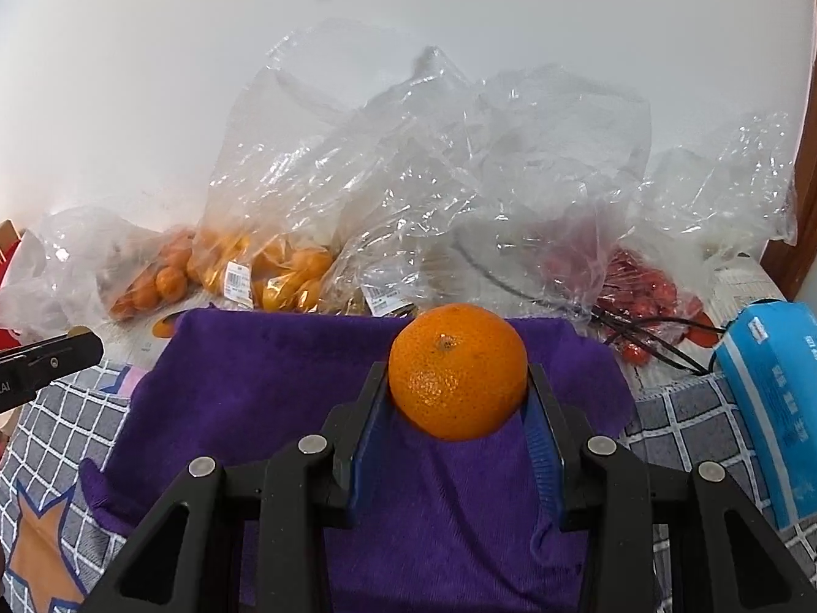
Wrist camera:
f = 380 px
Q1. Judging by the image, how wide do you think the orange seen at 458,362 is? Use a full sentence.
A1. The orange seen at 458,362 is approximately 0.039 m in width.

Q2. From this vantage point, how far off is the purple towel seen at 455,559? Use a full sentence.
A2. The estimated depth of the purple towel seen at 455,559 from the camera is 0.166 m.

